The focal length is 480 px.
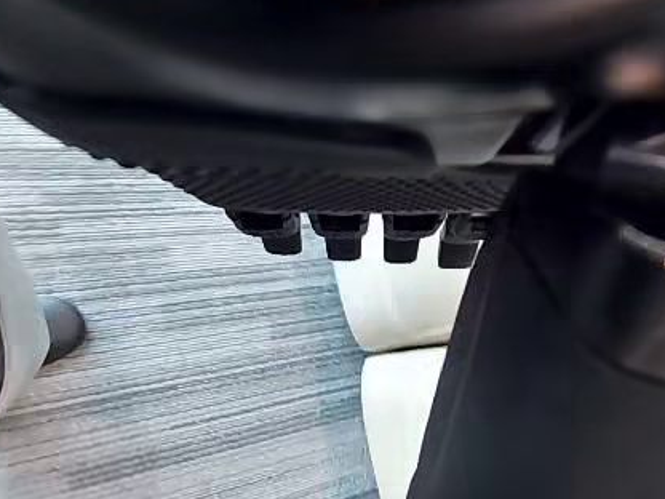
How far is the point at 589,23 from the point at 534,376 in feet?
0.126

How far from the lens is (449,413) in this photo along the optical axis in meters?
0.070

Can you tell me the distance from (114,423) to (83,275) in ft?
0.563

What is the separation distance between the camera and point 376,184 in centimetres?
7.1

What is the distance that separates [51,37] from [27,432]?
0.600 m

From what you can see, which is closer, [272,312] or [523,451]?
[523,451]

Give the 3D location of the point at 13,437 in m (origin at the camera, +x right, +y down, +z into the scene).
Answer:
(-0.337, 0.201, 0.521)

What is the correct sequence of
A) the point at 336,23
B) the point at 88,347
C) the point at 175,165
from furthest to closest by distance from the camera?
the point at 88,347 → the point at 175,165 → the point at 336,23

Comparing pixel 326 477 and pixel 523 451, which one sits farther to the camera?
pixel 326 477

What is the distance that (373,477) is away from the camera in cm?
68.0

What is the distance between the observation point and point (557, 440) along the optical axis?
0.055 metres

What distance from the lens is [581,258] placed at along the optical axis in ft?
0.172

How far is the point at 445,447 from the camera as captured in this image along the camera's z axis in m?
0.068

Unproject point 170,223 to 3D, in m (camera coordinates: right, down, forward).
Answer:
(-0.197, -0.029, 0.622)

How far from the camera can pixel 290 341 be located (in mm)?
658

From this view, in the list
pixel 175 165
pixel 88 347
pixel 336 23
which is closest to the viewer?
pixel 336 23

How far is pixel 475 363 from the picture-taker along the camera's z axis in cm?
6.4

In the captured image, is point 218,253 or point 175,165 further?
point 218,253

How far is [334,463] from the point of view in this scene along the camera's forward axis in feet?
2.155

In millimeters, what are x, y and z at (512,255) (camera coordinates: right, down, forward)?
(24, 1, 61)

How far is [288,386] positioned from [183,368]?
0.454 ft
